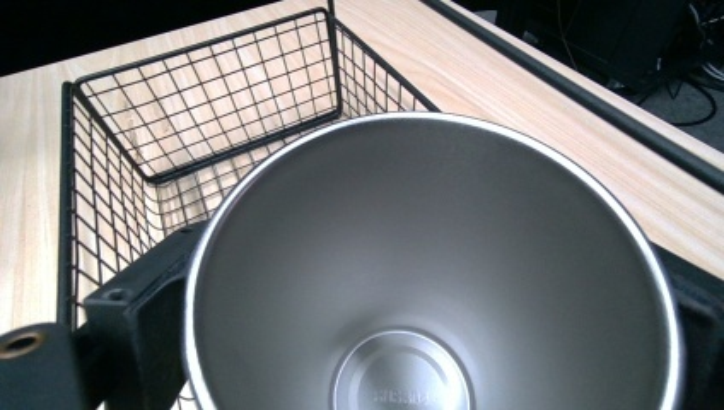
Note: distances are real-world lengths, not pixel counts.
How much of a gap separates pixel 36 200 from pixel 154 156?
0.08 m

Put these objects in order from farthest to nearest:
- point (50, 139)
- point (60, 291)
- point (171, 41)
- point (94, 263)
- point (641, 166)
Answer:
point (171, 41)
point (50, 139)
point (641, 166)
point (94, 263)
point (60, 291)

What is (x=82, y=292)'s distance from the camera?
197 millimetres

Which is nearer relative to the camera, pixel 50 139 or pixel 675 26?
pixel 50 139

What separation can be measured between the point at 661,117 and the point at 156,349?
5.333 ft

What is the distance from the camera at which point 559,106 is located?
0.902ft

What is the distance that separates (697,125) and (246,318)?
1634 millimetres

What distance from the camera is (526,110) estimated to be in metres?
0.28

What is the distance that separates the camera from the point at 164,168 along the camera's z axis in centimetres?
25.7

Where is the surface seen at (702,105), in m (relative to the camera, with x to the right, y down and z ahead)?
(1.184, -0.346, 1.280)

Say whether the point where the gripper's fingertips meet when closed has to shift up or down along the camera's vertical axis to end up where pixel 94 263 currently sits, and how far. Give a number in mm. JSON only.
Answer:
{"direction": "down", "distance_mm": 27}

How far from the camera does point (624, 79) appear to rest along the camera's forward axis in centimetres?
127.0

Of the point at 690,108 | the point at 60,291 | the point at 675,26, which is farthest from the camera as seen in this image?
the point at 690,108

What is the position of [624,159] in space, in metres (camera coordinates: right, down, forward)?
(0.170, -0.029, 0.238)

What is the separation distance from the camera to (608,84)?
1321 mm

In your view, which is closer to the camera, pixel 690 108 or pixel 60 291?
pixel 60 291

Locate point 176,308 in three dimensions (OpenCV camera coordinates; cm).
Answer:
(-3.3, 1.8, 6.6)

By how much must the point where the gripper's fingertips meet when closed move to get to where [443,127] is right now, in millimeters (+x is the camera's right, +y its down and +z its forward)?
(8, -22, -37)

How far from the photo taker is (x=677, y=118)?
124.3 cm

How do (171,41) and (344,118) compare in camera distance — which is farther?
(171,41)

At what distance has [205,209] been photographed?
0.23 metres

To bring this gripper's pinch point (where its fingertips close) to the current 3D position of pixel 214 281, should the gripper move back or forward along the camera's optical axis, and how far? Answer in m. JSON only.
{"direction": "back", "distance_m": 0.049}

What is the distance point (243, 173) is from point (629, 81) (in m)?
1.48

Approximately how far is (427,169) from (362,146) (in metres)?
0.01

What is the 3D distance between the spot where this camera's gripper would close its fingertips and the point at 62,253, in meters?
0.10

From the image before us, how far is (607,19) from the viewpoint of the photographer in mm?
1219

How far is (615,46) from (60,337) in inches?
62.38
